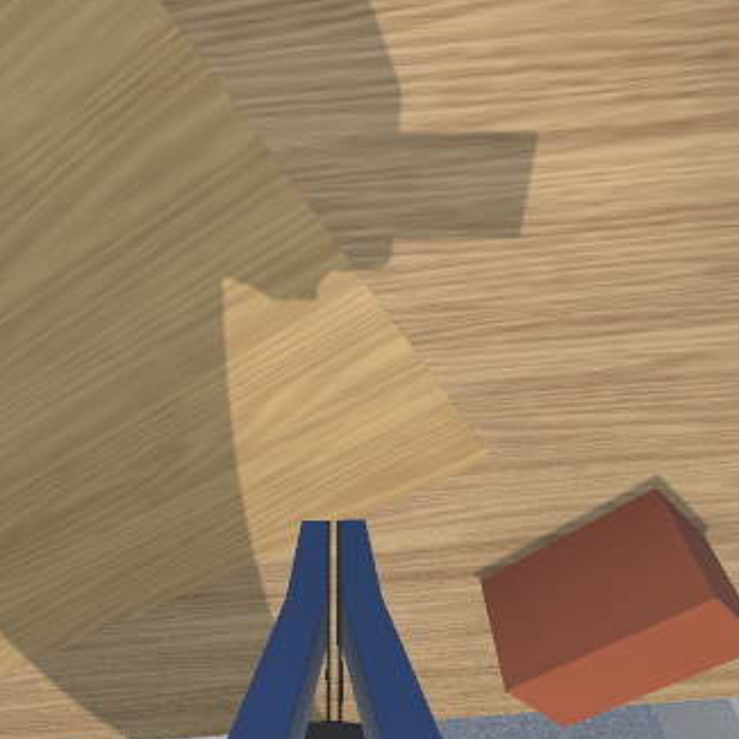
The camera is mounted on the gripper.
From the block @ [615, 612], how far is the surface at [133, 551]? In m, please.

0.169 m

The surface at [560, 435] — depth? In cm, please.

21.9 cm

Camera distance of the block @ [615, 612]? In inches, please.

8.7 in

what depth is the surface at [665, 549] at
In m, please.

0.222 m

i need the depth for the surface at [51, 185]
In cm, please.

15.5 cm

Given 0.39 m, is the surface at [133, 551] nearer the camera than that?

yes

